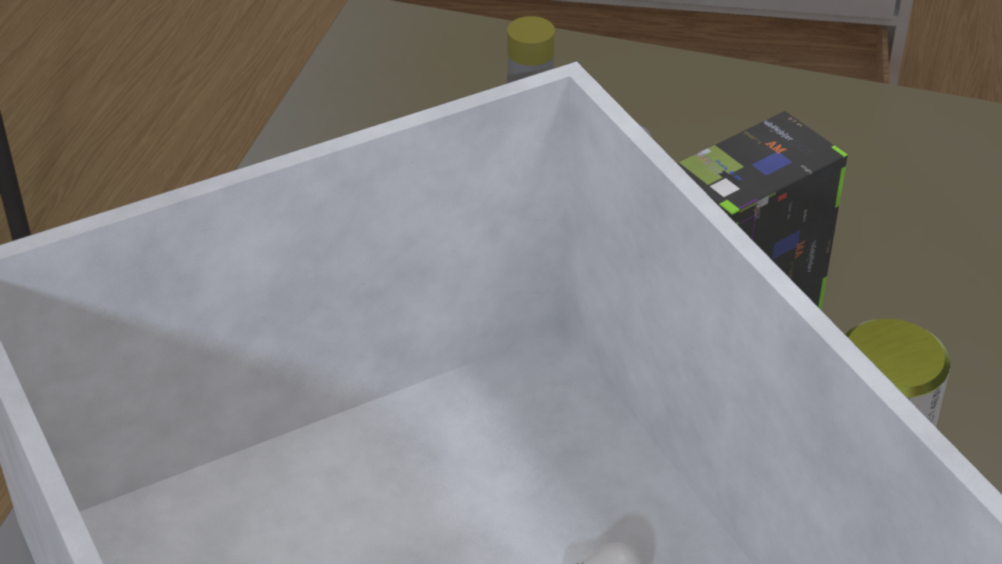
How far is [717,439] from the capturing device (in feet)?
3.428

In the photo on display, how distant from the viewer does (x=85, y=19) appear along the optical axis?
301.2 cm

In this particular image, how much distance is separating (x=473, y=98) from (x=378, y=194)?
0.082 metres

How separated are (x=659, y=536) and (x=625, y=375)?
117mm

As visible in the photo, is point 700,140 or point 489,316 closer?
point 489,316

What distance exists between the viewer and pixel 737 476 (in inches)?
40.80

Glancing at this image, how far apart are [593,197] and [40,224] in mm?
1694

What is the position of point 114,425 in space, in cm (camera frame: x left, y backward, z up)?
(23.8, -105.8, -8.8)

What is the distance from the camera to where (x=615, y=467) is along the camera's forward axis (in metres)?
1.115

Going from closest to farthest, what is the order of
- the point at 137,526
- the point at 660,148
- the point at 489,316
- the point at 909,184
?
the point at 660,148, the point at 137,526, the point at 489,316, the point at 909,184

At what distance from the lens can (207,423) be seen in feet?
3.597

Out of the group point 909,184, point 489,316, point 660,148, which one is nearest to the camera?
point 660,148

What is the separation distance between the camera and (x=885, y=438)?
2.853 feet

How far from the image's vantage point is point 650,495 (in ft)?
3.602

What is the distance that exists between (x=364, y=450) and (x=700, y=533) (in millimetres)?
225

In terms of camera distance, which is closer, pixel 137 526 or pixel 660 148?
pixel 660 148

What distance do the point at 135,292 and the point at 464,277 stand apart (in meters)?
0.229

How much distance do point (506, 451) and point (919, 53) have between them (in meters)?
2.005

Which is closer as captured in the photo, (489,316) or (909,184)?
(489,316)

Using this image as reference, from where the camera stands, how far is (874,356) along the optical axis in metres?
1.022

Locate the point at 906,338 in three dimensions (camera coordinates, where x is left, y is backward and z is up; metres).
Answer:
(-0.243, -1.033, -0.034)

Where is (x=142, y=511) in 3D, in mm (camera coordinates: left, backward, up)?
(227, -1089, -145)

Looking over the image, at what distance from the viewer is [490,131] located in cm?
106.0
